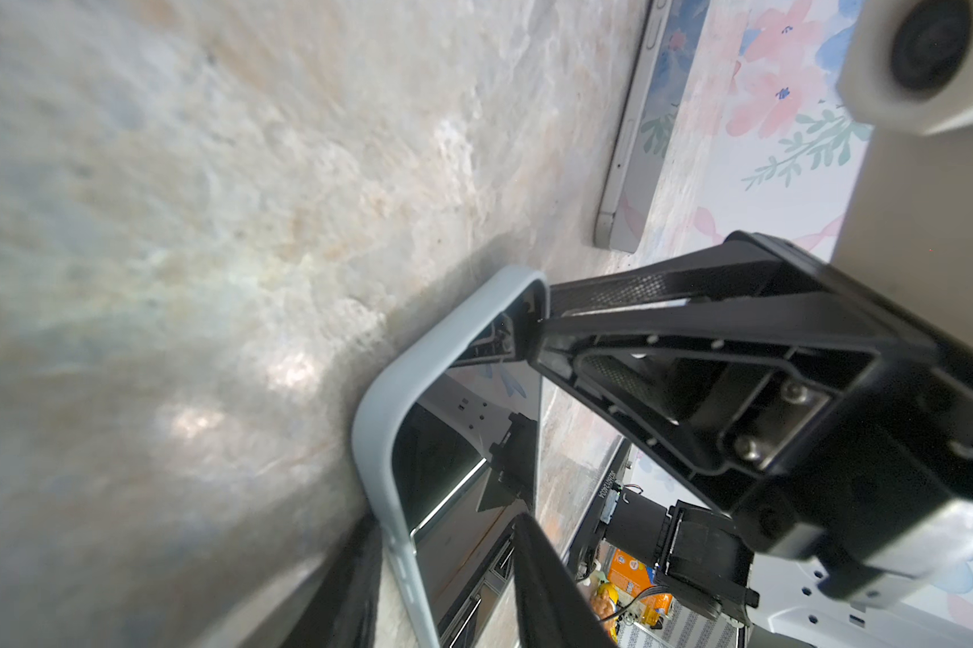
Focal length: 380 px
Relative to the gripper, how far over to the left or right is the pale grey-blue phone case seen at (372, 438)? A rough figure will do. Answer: Left 14 mm.
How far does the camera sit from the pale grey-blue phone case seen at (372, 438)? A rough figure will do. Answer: Roughly 77 mm.
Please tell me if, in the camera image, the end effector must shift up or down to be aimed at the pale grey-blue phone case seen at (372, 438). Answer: Up.
